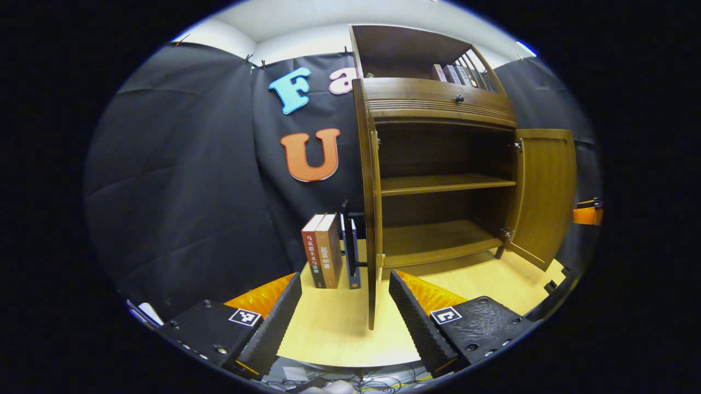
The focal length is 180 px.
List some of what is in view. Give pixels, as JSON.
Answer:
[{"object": "table", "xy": [329, 334]}]

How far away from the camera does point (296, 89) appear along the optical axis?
2.433 feet

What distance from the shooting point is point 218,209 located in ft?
1.838

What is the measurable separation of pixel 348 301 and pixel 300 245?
583 mm

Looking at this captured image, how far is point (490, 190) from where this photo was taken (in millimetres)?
585

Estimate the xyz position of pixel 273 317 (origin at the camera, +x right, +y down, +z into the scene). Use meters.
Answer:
(-0.044, 0.079, 0.073)

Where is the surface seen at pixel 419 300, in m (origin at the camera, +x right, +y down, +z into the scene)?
(0.047, 0.079, 0.092)

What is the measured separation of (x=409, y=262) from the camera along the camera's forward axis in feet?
1.689

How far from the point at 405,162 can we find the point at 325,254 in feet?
1.740

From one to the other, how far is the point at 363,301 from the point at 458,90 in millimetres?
783

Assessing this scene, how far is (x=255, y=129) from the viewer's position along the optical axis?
739mm

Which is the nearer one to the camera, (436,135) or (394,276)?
(394,276)

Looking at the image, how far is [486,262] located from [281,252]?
988 millimetres

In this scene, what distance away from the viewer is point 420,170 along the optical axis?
724 mm

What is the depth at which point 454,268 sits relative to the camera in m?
0.522

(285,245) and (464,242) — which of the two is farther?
(285,245)

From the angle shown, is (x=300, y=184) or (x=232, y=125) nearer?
(x=232, y=125)

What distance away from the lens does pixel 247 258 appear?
0.659 meters
